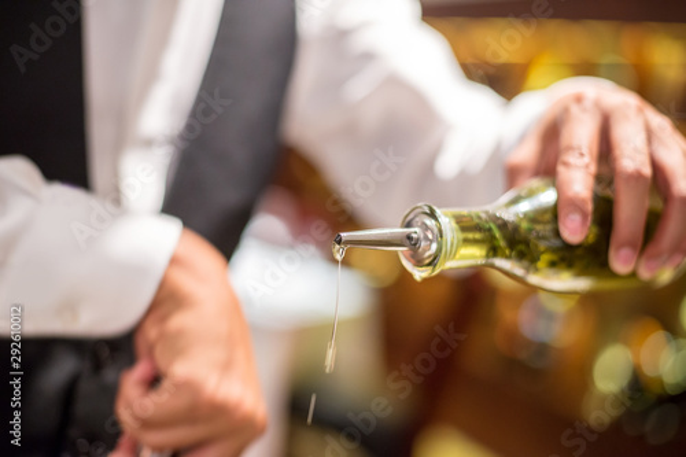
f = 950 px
In this photo, of pixel [519, 122] and pixel [590, 269], the more distant one is pixel [519, 122].
Of pixel [95, 18] and pixel [67, 244], the one nearer the lens is pixel [67, 244].
The green glass bottle sits 44.4 cm from the camera.
The distance separating pixel [67, 244] and the green glass bottle at [509, 242] is roughly 21.4 cm.
